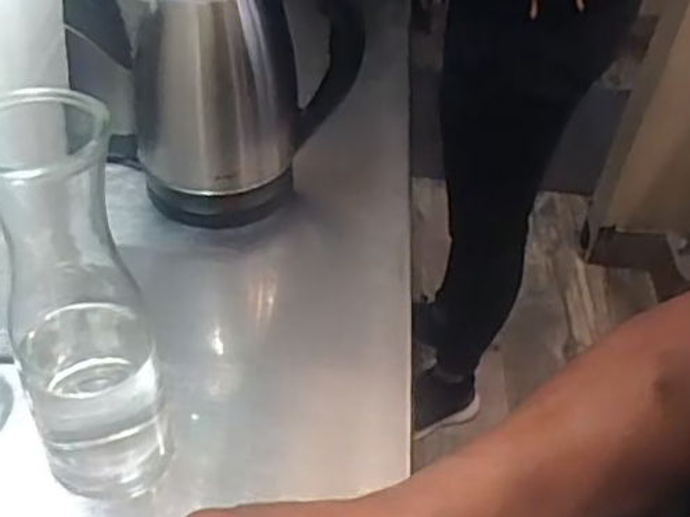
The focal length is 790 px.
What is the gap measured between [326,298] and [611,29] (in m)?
0.562

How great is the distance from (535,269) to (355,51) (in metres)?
1.190

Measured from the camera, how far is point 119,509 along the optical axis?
0.536 metres

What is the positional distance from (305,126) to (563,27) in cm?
40.4

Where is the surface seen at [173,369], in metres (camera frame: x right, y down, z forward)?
(-0.137, 0.089, 0.620)

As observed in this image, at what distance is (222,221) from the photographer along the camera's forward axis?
75.0 cm

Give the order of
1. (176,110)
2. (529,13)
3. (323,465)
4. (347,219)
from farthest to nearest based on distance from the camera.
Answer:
(529,13) > (347,219) > (176,110) > (323,465)

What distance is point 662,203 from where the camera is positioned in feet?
5.764

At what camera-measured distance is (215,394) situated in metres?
0.614

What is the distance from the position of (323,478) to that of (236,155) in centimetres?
30.9

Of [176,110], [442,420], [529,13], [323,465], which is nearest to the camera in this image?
[323,465]

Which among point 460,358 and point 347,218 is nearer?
point 347,218

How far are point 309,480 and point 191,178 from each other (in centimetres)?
29.6

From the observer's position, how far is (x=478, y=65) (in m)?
1.051

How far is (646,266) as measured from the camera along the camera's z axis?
6.239 feet

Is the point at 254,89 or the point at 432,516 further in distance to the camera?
the point at 254,89

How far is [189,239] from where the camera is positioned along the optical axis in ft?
2.446

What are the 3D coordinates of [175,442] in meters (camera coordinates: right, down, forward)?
(-0.126, 0.137, 0.572)

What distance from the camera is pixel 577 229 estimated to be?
1922 mm

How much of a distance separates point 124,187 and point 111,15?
179 mm

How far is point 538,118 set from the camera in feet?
3.744

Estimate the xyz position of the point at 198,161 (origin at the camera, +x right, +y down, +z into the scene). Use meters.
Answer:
(-0.131, -0.086, 0.702)

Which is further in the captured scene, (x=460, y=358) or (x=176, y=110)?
(x=460, y=358)
